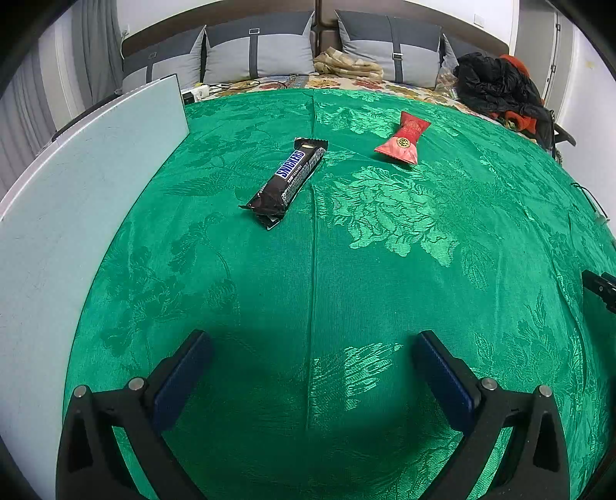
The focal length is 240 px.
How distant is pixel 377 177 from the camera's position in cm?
19.6

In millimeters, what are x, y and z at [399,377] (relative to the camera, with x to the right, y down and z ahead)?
(43, 55, 100)

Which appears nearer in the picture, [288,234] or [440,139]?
[288,234]

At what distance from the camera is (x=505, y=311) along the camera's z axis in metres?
0.116

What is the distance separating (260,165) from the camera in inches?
8.21

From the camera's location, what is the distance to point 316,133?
25.2cm

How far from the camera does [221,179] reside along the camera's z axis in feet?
0.647

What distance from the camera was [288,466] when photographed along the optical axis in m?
0.076

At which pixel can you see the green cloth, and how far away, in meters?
[384, 288], 0.130 meters

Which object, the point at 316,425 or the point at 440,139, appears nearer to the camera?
the point at 316,425

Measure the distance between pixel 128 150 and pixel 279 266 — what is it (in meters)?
0.206

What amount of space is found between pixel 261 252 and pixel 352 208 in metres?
0.074

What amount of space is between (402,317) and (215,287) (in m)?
0.107

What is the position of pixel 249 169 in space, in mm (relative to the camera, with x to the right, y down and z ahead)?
(-57, -88, 204)

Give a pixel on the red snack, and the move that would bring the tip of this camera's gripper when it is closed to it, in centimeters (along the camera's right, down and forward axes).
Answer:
[402, 140], offset (9.2, -15.9, 7.2)

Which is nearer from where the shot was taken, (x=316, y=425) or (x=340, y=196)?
(x=316, y=425)

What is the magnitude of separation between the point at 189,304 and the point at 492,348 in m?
0.181

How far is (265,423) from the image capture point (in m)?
0.088

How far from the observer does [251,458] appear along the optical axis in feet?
0.253
